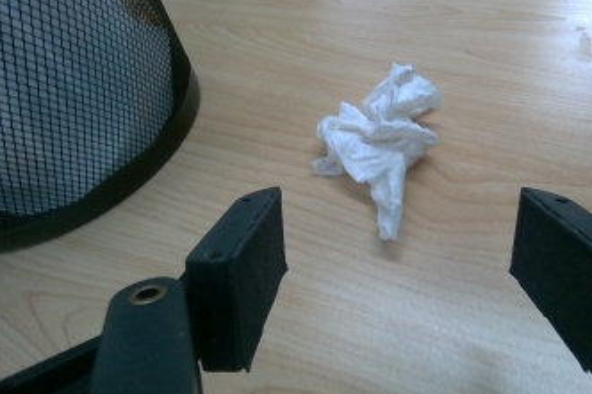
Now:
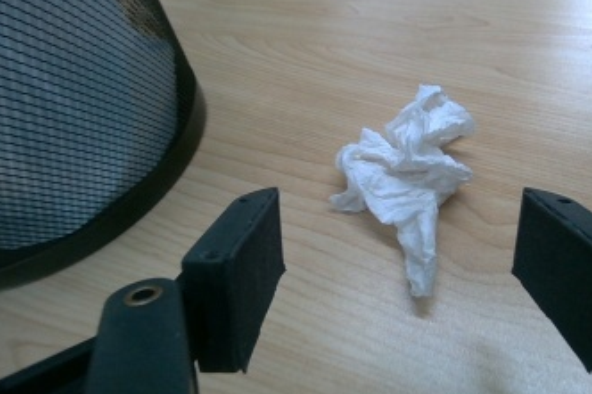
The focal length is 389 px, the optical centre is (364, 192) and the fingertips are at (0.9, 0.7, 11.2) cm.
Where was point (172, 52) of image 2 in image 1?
[167, 40]
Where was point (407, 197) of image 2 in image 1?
[379, 159]
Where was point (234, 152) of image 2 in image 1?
[226, 128]
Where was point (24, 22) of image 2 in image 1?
[30, 5]
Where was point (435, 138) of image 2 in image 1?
[406, 109]
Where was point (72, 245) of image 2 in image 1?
[78, 210]
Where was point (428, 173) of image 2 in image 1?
[400, 141]
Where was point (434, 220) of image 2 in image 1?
[401, 176]
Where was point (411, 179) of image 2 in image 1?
[385, 146]
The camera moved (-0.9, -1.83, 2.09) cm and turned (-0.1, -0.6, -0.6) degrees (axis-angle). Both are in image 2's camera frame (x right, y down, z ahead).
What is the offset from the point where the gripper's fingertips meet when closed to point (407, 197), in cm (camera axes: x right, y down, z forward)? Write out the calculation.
In image 1: (379, 159)
Lens distortion: small
With the camera's turn undone = (379, 159) rotated by (0.1, 0.6, 0.6) degrees = (383, 158)
Shift in y = 158 - 197 = -39 px
Pixels from centre = 158 - 192 = -34 px
Depth = (focal length * move down - pixels from centre * move ahead) / shift = (389 * (-1.83) - (-34) * 2.09) / (-39) = (-711.87 - (-71.06)) / (-39) = -640.81 / (-39) = 16.4 cm
Right of the camera = (x - centre x) * depth / focal length = (407 - 364) * 16.4 / 389 = 1.8 cm
Down from the camera = (y - centre y) * depth / focal length = (197 - 192) * 16.4 / 389 = 0.2 cm
From the fingertips = (right, down, depth) - fingertips = (1.8, 0.2, 16.4) - (0.9, 0.7, 11.2) = (0.9, -0.5, 5.2) cm
Would the fingertips close on that exact spot? no
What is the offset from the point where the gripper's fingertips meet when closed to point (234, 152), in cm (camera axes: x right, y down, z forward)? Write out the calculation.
In image 1: (226, 128)
Lens distortion: small
With the camera's turn undone = (226, 128) rotated by (0.1, 0.6, 0.6) degrees = (231, 126)
Shift in y = 126 - 152 = -26 px
Pixels from centre = 126 - 192 = -66 px
Depth = (focal length * move down - pixels from centre * move ahead) / shift = (389 * (-1.83) - (-66) * 2.09) / (-26) = (-711.87 - (-137.94)) / (-26) = -573.93 / (-26) = 22.1 cm
Right of the camera = (x - centre x) * depth / focal length = (234 - 364) * 22.1 / 389 = -7.4 cm
Down from the camera = (y - centre y) * depth / focal length = (152 - 192) * 22.1 / 389 = -2.3 cm
From the fingertips = (right, down, depth) - fingertips = (-7.4, -2.3, 22.1) - (0.9, 0.7, 11.2) = (-8.3, -3.0, 10.9) cm
Would the fingertips close on that exact spot? no
